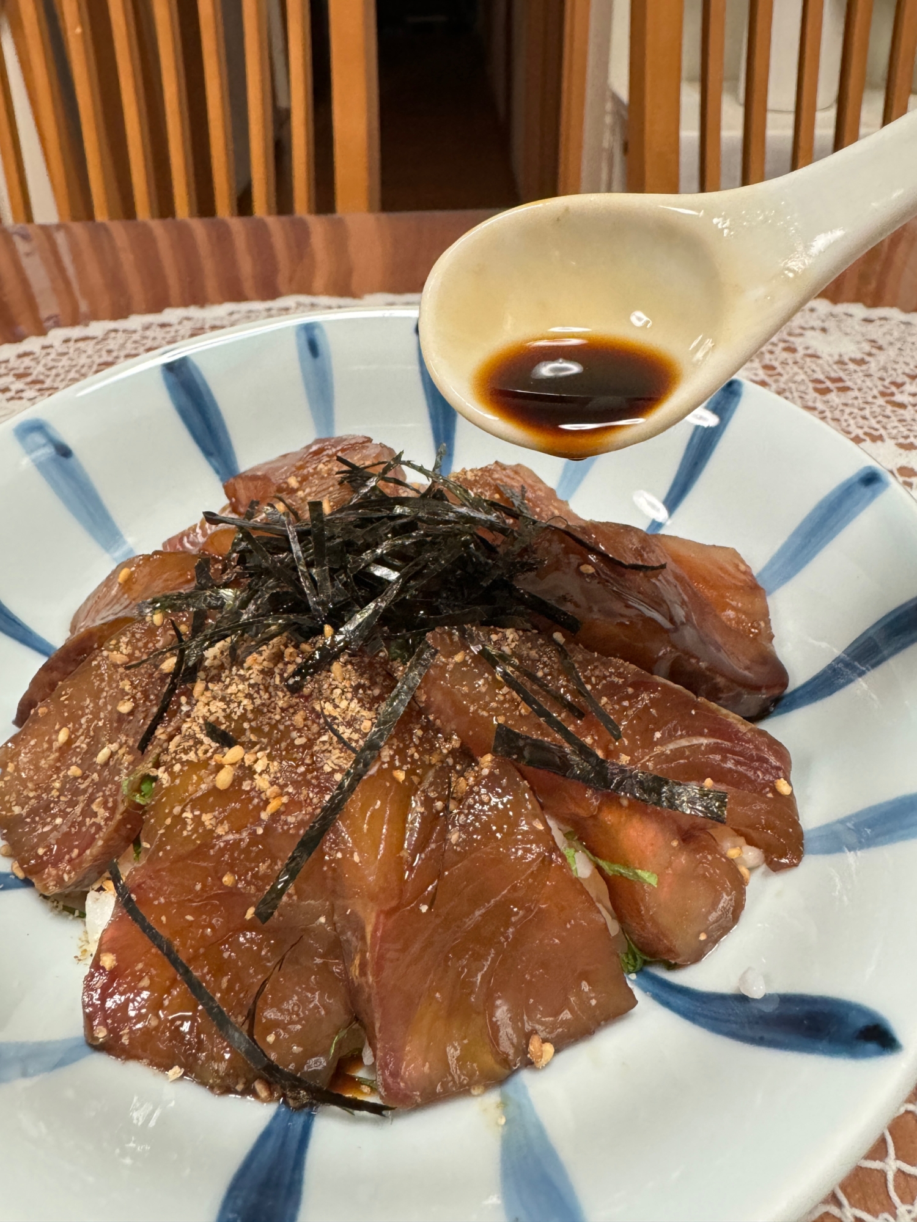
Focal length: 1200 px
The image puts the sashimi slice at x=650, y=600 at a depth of 20.9 cm.
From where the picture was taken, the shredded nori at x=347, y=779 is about 18.0 cm away.
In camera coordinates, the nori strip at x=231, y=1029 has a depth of 17.7 cm.
